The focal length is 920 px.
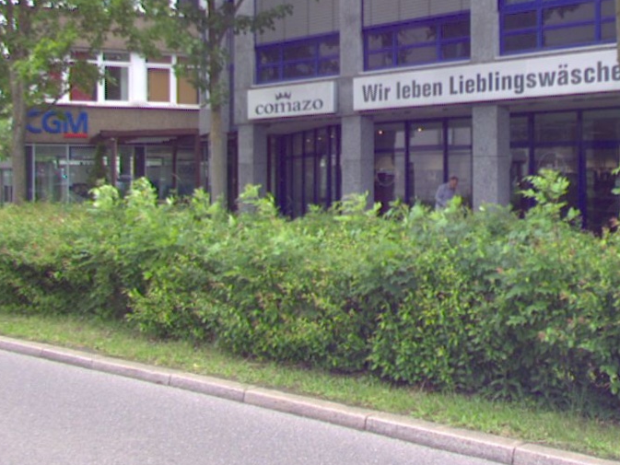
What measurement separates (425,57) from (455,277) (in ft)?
44.3

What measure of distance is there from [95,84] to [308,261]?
823 inches

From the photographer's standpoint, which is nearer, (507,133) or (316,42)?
(507,133)

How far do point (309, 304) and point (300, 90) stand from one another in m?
14.6

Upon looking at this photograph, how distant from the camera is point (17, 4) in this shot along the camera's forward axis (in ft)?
74.1

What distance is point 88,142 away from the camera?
33.4 meters

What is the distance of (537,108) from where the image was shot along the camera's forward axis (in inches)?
752

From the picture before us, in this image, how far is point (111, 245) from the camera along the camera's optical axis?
952cm

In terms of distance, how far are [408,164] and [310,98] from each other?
7253 millimetres

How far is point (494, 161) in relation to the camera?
17849 millimetres

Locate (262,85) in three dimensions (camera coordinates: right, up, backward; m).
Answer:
(-1.16, 3.59, -23.09)

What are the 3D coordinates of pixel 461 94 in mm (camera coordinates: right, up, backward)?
(3060, 2710, -18161)

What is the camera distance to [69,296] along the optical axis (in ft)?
34.7

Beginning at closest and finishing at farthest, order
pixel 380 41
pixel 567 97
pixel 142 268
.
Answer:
pixel 142 268 < pixel 567 97 < pixel 380 41

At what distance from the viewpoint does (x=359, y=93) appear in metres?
20.1

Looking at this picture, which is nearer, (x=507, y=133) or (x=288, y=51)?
(x=507, y=133)

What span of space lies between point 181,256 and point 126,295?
2.69 feet

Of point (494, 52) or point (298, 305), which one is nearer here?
point (298, 305)

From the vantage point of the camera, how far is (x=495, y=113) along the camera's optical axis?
1779 cm

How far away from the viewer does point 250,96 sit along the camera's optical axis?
2285 cm

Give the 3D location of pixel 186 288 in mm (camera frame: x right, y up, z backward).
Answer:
(-1134, -502, -8852)

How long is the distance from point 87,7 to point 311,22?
5.56 meters

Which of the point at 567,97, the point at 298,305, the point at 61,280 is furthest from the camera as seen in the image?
the point at 567,97
